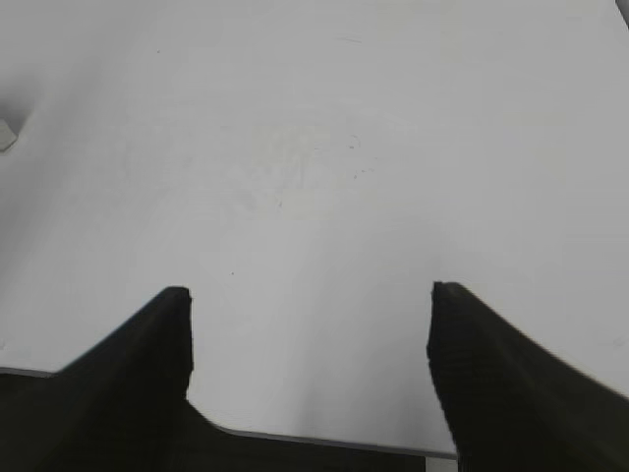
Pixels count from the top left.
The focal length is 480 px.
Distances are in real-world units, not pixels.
The distance from pixel column 8, row 24 to pixel column 152, row 200 is 37.2 centimetres.
Pixel column 152, row 200 has a depth from the camera of 43.7 centimetres.
From the lens, pixel column 48, row 82 is about 53.9 centimetres away.
As for pixel column 533, row 234 and pixel column 76, row 448, the farther away is pixel column 533, row 234.
